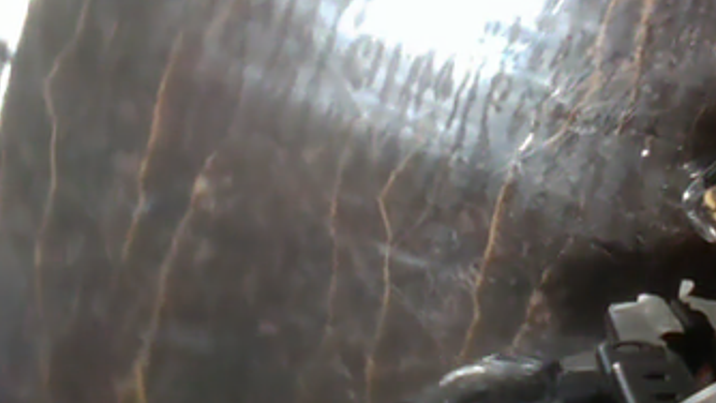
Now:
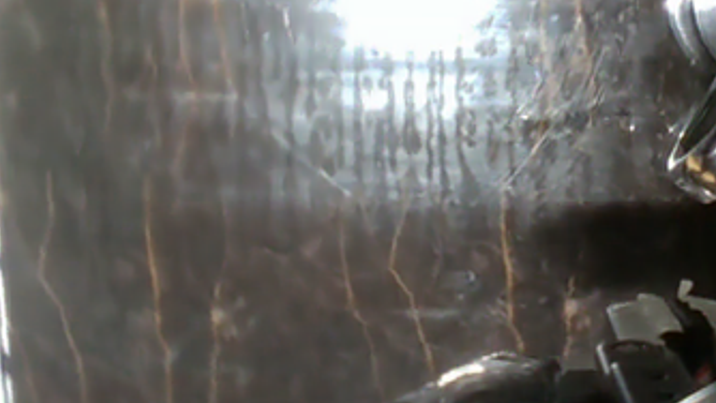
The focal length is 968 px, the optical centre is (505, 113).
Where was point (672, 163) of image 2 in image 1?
[687, 194]
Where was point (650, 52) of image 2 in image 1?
[698, 83]
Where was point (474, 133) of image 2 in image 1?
[504, 101]
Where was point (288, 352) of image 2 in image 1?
[255, 244]
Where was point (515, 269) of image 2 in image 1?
[497, 242]
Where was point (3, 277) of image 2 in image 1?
[9, 78]
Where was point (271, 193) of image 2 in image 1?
[291, 87]
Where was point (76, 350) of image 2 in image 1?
[54, 171]
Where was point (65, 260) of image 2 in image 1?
[74, 82]
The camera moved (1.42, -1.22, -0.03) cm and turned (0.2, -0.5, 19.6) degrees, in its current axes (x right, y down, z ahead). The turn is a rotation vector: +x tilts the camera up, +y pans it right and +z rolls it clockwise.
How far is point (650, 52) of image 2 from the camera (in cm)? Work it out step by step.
Same point in image 1: (698, 83)
Lens distortion: small
Without the rotation = (698, 83) rotated by (-0.2, 0.5, -19.6) degrees = (686, 22)
Disparity in x = 686 - 650 = 36 px
Pixels from centre = 686 - 505 = 181 px
Depth = (focal length × move right - pixels from centre × move ahead) / disparity = (968 × 1.42 - 181 × (-0.03)) / 36 = (1374.56 - (-5.43)) / 36 = 1379.99 / 36 = 38.3 cm
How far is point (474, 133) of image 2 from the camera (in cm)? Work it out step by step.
Same point in image 1: (504, 101)
Lens distortion: small
Without the rotation = (504, 101) rotated by (-0.2, 0.5, -19.6) degrees = (509, 104)
Disparity in x = 509 - 474 = 35 px
Pixels from centre = 509 - 505 = 4 px
Depth = (focal length × move right - pixels from centre × move ahead) / disparity = (968 × 1.42 - 4 × (-0.03)) / 35 = (1374.56 - (-0.12)) / 35 = 1374.68 / 35 = 39.3 cm
